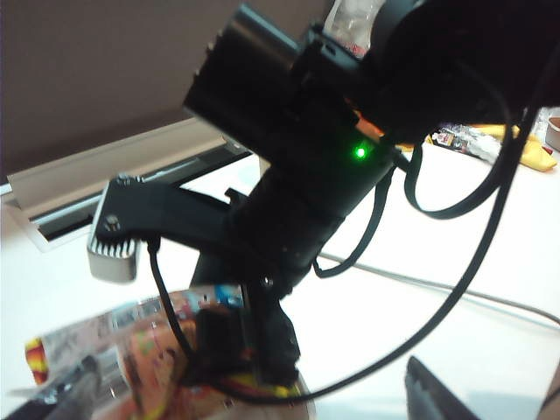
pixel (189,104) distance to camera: 19.0 cm.
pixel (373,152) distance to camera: 19.7 cm.
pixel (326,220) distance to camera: 21.8 cm.
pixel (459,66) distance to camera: 16.0 cm.
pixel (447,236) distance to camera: 62.1 cm.
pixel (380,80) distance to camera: 17.8 cm.
